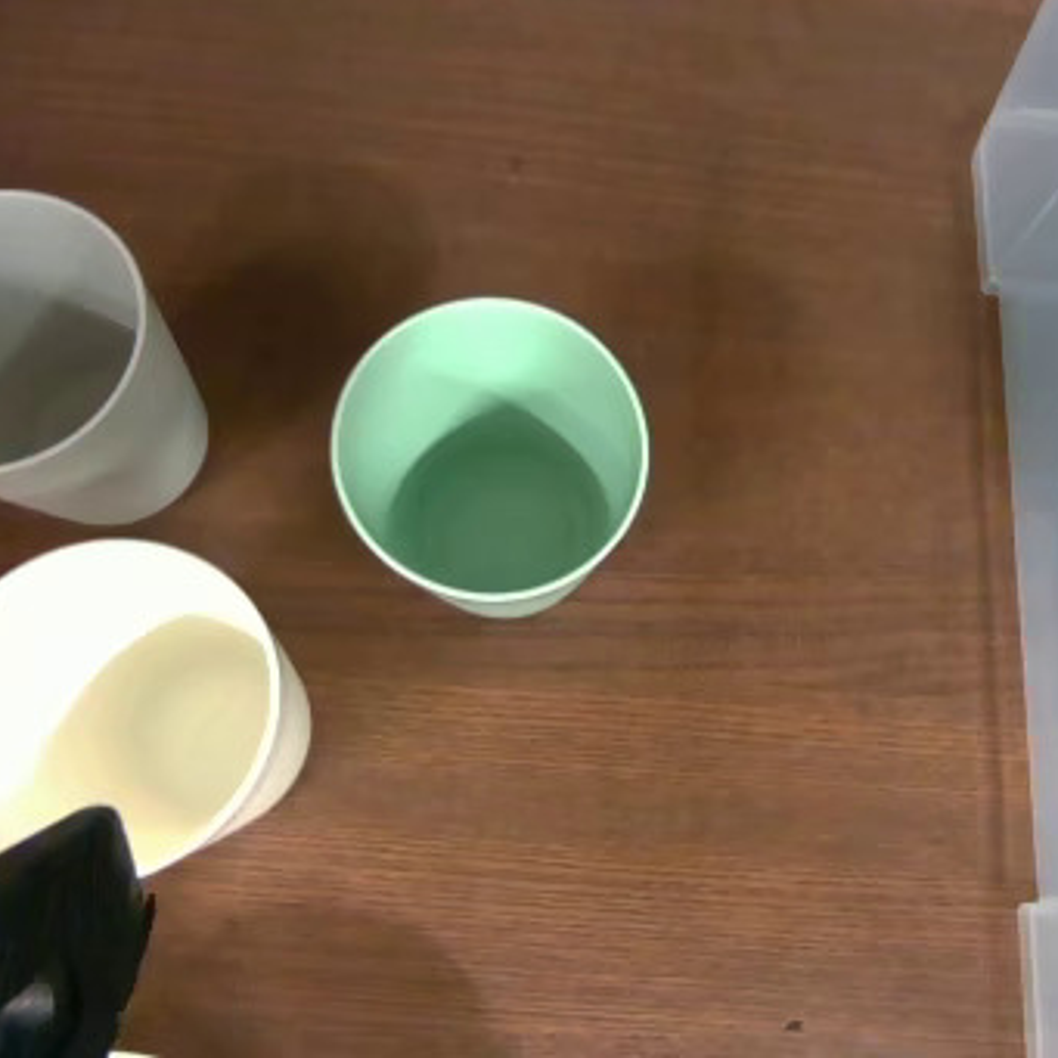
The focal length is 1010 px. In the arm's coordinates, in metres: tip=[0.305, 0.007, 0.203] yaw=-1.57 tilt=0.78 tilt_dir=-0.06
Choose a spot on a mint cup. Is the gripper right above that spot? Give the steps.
Mint cup: pixel (488, 420)
Where the gripper would land: (583, 845)
Error right in the image ≈ -0.033 m
Error up in the image ≈ 0.126 m
Image right, in the arm's axes = (cos(yaw), sin(yaw)) = (cos(-1.57), sin(-1.57)) = (0.001, -1.000)
Image up, in the arm's axes = (-sin(yaw), cos(yaw)) = (1.000, 0.001)
Move = error right × image right + error up × image up = -0.033 × (0.001, -1.000) + 0.126 × (1.000, 0.001) = (0.126, 0.033) m
Target = tip + move = (0.305, 0.007) + (0.126, 0.033) = (0.431, 0.040) m
Length of the move = √(0.126² + 0.033²) = 0.130 m
Lined up (within 0.02 m)? 0.130 ≥ 0.02, so no
